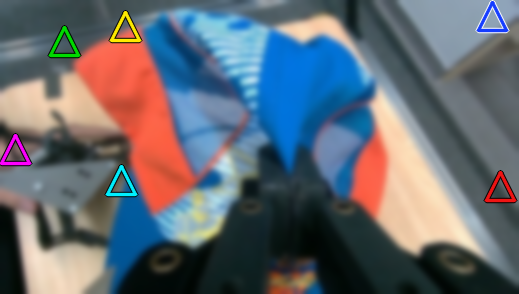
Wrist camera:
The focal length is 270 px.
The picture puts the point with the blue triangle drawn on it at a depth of 105.9 centimetres.
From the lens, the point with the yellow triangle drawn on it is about 117.2 centimetres away.
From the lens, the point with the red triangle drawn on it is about 119.4 centimetres away.
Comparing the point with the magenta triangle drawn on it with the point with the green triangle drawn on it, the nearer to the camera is the point with the magenta triangle drawn on it.
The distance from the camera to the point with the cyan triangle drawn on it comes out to 36.9 centimetres.
